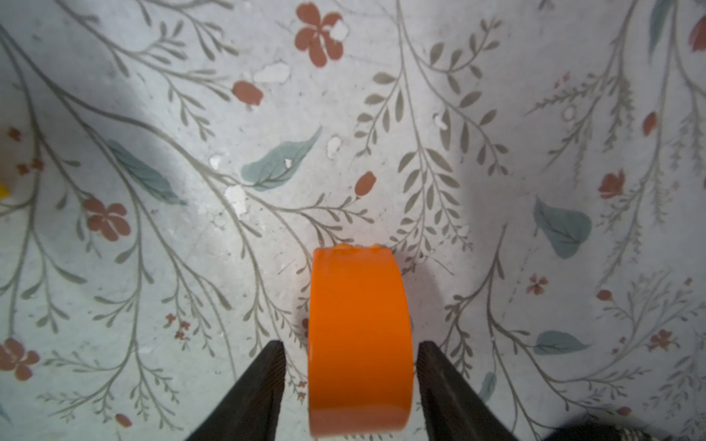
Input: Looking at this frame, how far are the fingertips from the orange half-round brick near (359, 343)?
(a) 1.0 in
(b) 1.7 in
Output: (a)
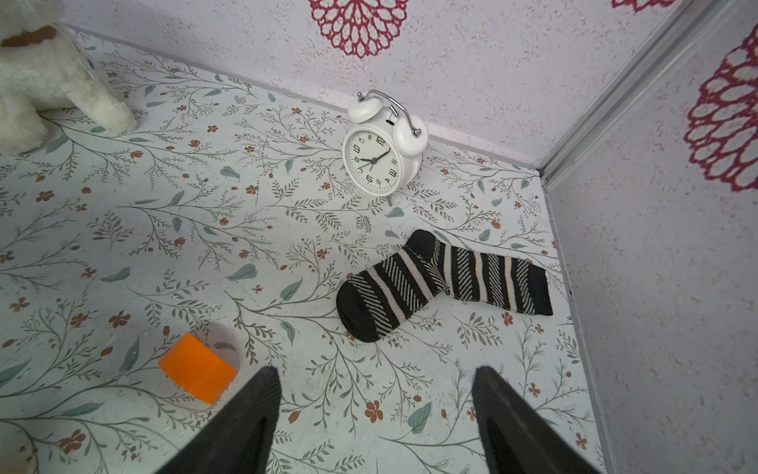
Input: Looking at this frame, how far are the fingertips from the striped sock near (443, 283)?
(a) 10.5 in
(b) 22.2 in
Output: (a)
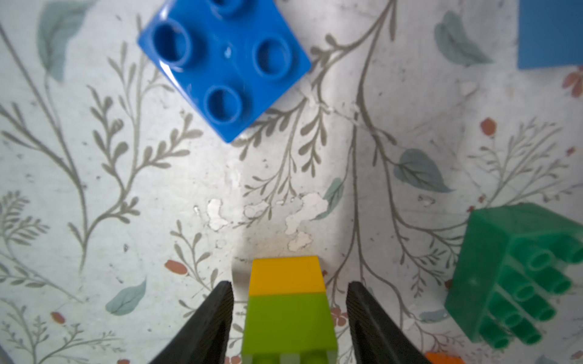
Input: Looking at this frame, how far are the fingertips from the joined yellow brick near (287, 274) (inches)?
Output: 0.5 in
